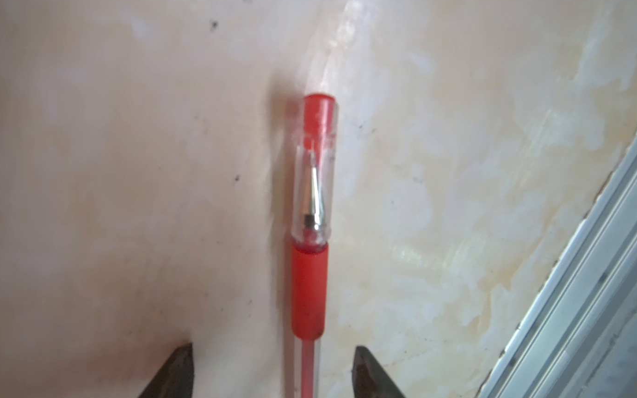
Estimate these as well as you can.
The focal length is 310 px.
Q1. Find the distance between pixel [61, 327] and the camera. I need it in cm.
A1. It's about 7.6cm away.

Q2. Give the depth of pixel [55, 144] relative to the camera. I need it in cm.
A2. It's 6.1cm away.

Q3. How far does pixel [66, 103] lie from the point of view of this shot in cm?
A3. 5.9cm.

Q4. Guess how far pixel [457, 365] is from the lens. I need it in cm.
A4. 15.7cm or so.

